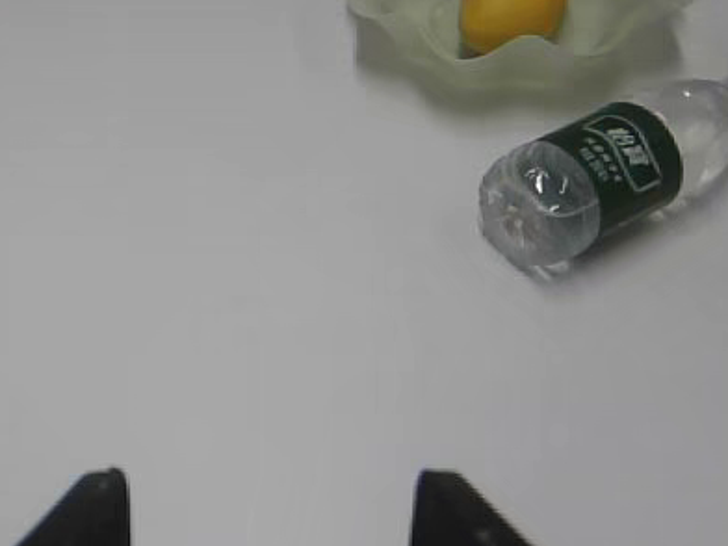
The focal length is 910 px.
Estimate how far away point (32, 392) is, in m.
0.418
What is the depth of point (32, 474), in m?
0.389
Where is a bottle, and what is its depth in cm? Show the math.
Location: (645, 153)
Opposite edges: (607, 107), (658, 208)
Size in pixels = √((658 - 607)² + (208 - 107)²) = 113 px
Physical size ≈ 5.3 cm
Distance from the camera = focal length × physical size / size in pixels = 910 × 5.3 / 113 = 42.7 cm
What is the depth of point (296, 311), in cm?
44.1
